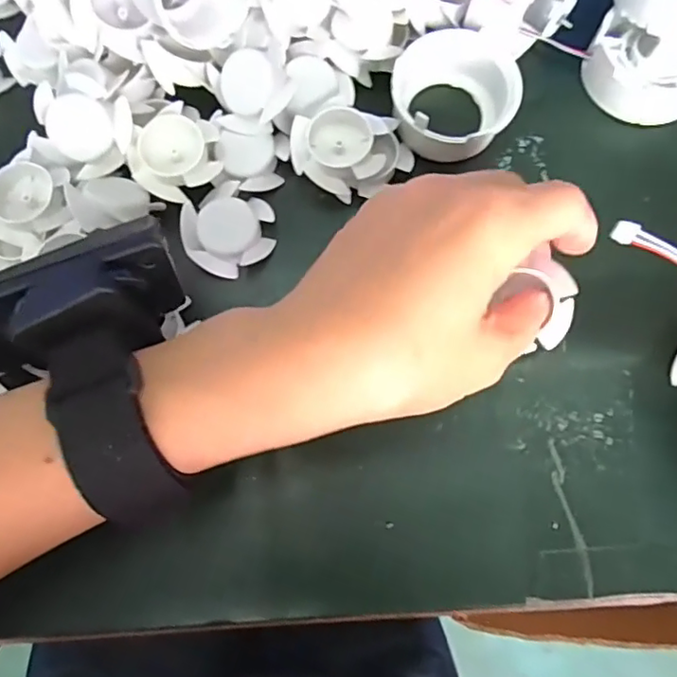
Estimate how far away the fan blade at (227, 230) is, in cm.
25.8
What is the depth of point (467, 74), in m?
0.245
